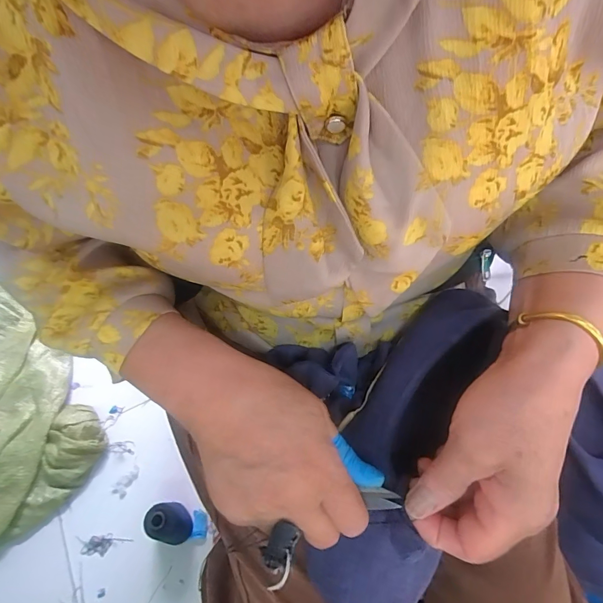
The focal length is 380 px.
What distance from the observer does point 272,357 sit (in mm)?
311

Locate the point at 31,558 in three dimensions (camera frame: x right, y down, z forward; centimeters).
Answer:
(-47.2, 45.0, 66.2)

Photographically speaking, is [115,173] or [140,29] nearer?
[140,29]

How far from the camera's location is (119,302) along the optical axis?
0.25m

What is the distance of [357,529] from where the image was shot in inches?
8.81

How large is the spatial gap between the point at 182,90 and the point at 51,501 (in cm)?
79.0

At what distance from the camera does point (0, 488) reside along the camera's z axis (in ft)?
2.25

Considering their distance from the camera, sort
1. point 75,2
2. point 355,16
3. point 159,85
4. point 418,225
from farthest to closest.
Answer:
point 418,225 → point 159,85 → point 355,16 → point 75,2

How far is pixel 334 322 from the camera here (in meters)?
0.31

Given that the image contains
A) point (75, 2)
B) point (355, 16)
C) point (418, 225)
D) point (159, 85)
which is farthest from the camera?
point (418, 225)

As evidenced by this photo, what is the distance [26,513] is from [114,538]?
0.533 ft

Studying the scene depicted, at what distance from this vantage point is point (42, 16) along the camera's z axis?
148 mm

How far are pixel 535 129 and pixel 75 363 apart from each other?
3.102ft

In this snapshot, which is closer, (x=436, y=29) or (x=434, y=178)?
(x=436, y=29)

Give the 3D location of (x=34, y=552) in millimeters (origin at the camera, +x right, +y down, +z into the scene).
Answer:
(-471, 442, 666)

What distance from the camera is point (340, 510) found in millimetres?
220

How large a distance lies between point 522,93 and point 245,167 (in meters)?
0.14

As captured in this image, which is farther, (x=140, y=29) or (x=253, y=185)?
(x=253, y=185)

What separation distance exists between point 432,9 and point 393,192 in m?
0.08

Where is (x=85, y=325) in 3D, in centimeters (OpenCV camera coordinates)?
(-13.7, 1.5, 24.0)

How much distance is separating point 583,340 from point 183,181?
235 millimetres

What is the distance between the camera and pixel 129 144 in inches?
7.06

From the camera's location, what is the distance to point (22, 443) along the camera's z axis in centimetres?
72.3
